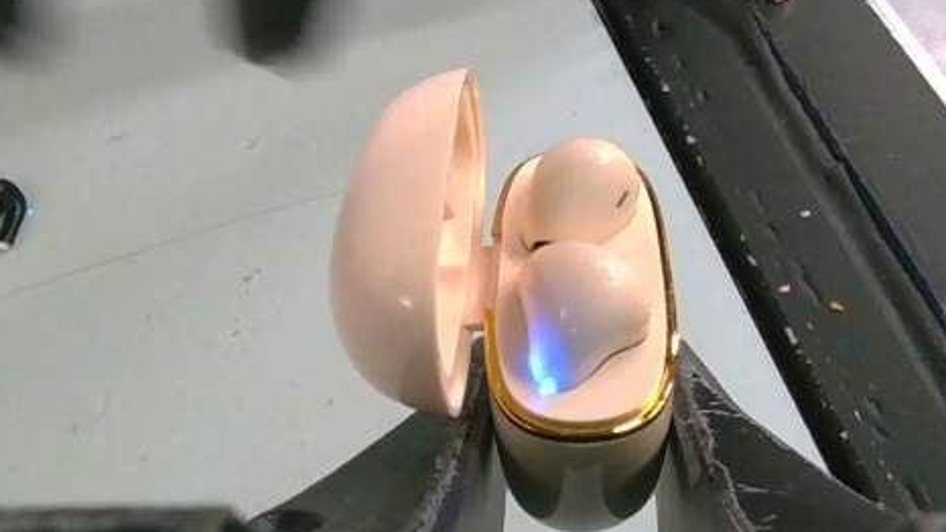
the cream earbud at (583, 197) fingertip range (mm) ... 46
